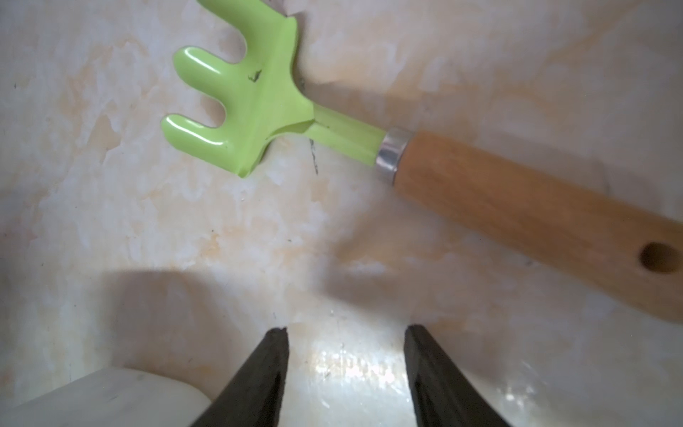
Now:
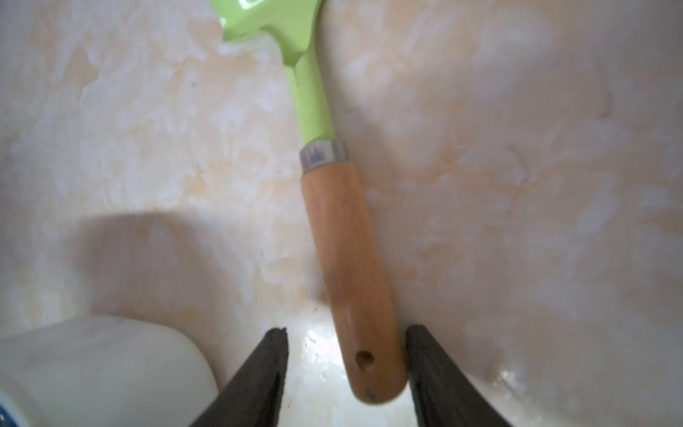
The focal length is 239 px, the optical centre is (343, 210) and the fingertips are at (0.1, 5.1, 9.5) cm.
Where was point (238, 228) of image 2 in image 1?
[251, 291]
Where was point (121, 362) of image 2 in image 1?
out of view
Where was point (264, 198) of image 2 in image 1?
[275, 264]
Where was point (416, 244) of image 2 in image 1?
[423, 319]
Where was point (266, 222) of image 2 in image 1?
[278, 287]
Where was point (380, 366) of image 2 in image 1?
out of view
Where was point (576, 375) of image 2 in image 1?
out of view
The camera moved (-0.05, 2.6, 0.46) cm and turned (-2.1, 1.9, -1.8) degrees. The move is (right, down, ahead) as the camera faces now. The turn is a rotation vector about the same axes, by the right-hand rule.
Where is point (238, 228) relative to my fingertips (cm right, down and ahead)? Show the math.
Match in image 1: (251, 291)
Lens distortion: small, but non-square pixels can throw off triangulation
Depth by eye ≈ 12.6 cm
Right of the camera = (x − centre x) × depth / focal length = (238 − 343) × 12.6 / 239 = -5.5 cm
Down from the camera = (y − centre y) × depth / focal length = (228 − 210) × 12.6 / 239 = 0.9 cm
Offset = (right, down, depth) − fingertips = (-5.5, 0.9, 12.6) − (0.1, 5.1, 9.5) = (-5.6, -4.2, 3.1) cm
Between the fingers? no
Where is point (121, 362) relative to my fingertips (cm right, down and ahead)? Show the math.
Match in image 1: out of view, so can't triangulate
Depth by eye ≈ 10.7 cm
Right of the camera ≈ -10.0 cm
Down from the camera ≈ 6.4 cm
Offset = (right, down, depth) − fingertips = (-10.0, 6.4, 10.7) − (0.1, 5.1, 9.5) = (-10.1, 1.3, 1.2) cm
Between the fingers? no
